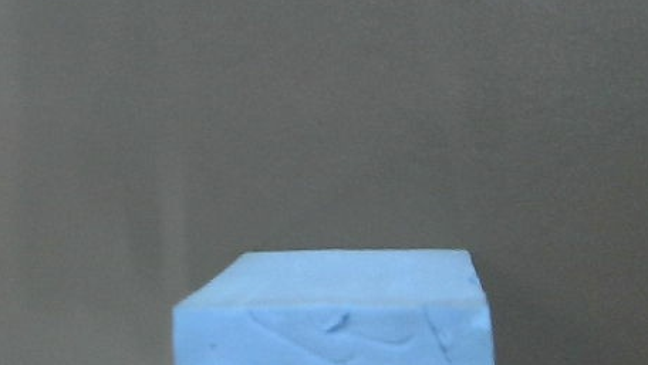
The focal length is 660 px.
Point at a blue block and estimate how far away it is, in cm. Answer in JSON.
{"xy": [303, 344], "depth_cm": 12.3}
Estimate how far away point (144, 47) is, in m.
0.196
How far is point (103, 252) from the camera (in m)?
0.197
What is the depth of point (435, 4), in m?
0.180
